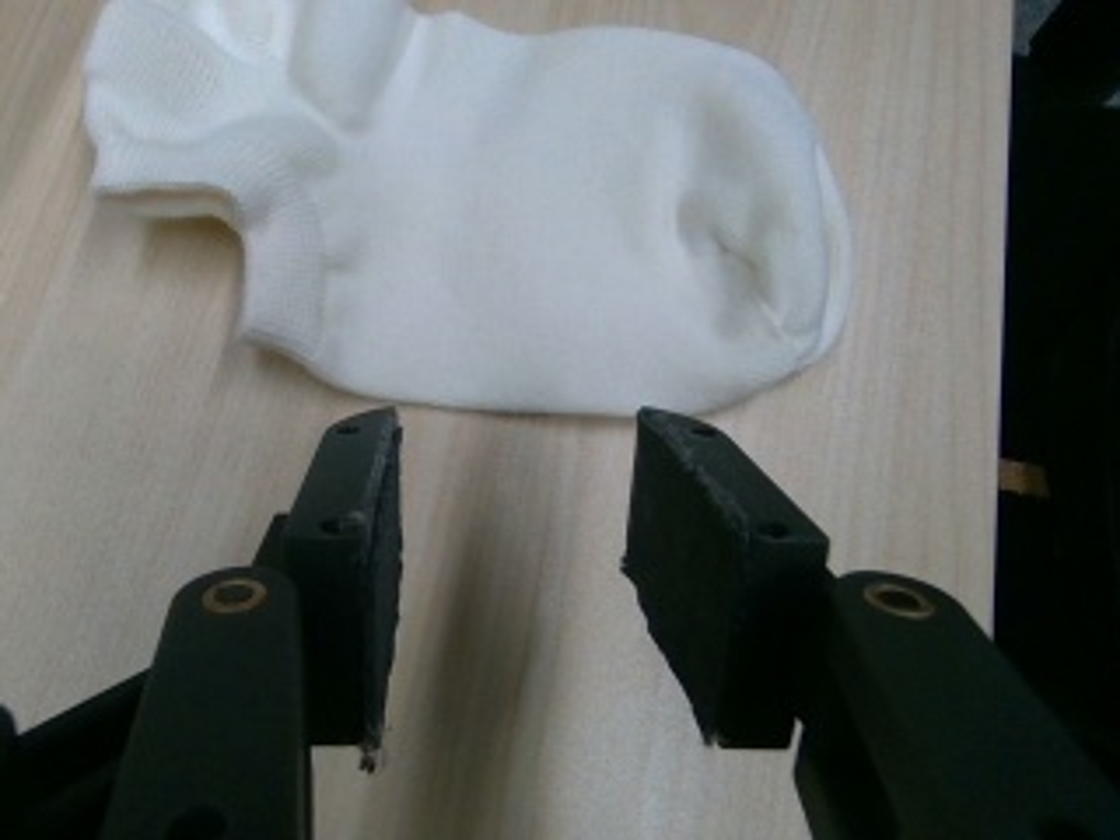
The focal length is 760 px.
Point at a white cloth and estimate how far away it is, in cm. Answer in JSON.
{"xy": [530, 211], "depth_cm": 15.5}
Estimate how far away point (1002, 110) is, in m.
0.168
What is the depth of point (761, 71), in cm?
16.6
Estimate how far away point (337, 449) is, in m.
0.092
